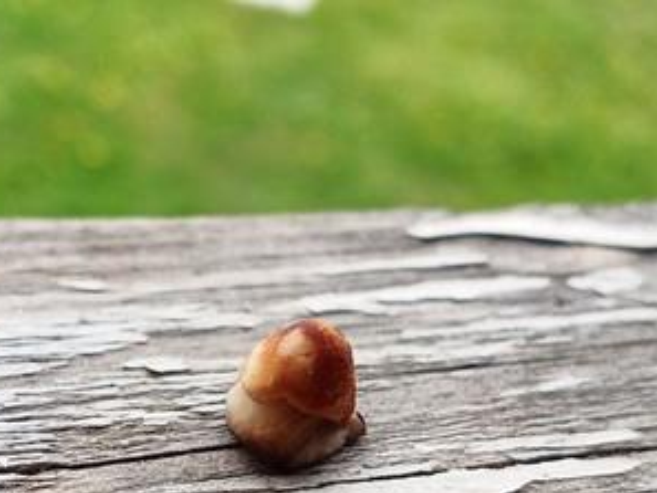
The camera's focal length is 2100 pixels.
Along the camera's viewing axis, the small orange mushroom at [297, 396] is 24 centimetres out.
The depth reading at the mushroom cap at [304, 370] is 24 centimetres.
